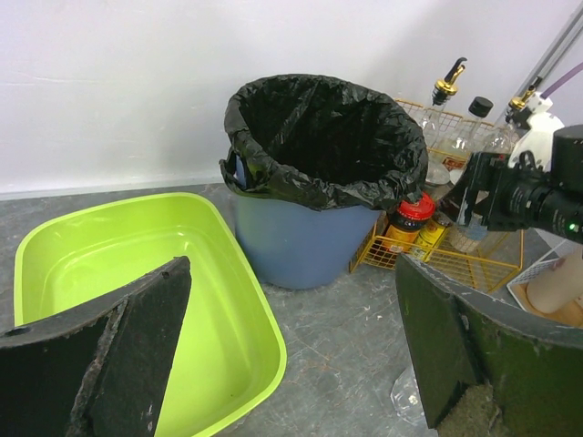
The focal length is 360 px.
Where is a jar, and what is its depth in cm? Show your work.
Position in the image: (410, 218)
Edge pixels: (394, 213), (419, 230)
Span in pixels = sqrt((419 - 394)^2 + (230 - 213)^2) = 30 px
Actual span ≈ 4.6 cm
Distance from the camera = focal length * actual span / span in pixels = 360 * 4.6 / 30 = 55.2 cm
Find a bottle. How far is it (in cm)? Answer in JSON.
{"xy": [456, 149], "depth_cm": 61.5}
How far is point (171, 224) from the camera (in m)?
0.614
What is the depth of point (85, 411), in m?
0.076
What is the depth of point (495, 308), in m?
0.090
